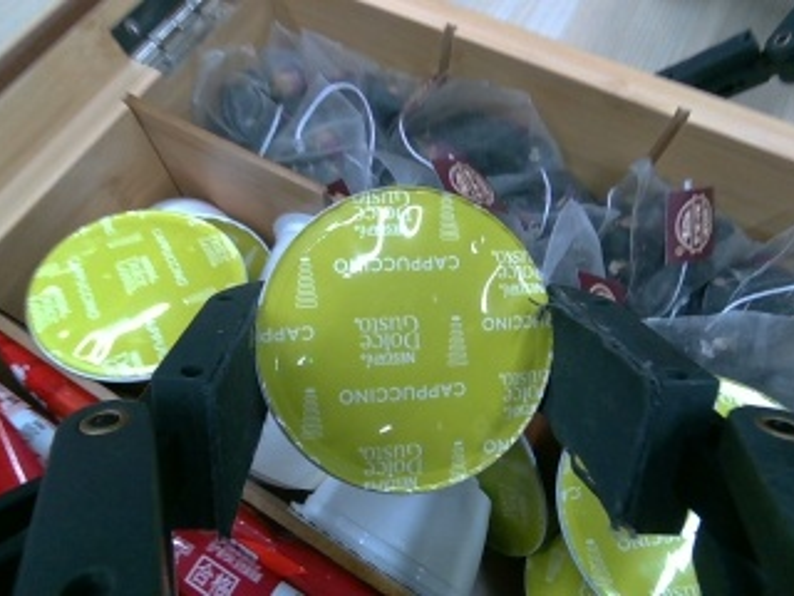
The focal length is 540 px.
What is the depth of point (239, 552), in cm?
11.2
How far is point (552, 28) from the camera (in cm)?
26.4
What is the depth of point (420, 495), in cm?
12.3
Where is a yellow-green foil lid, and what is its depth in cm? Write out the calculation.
Position in the image: (405, 338)
Edge pixels: (403, 187), (403, 490)
Apparent size = 490 − 187 = 303 px
True size ≈ 4.7 cm
Distance = focal length × true size / apparent size = 540 × 4.7 / 303 = 8.4 cm
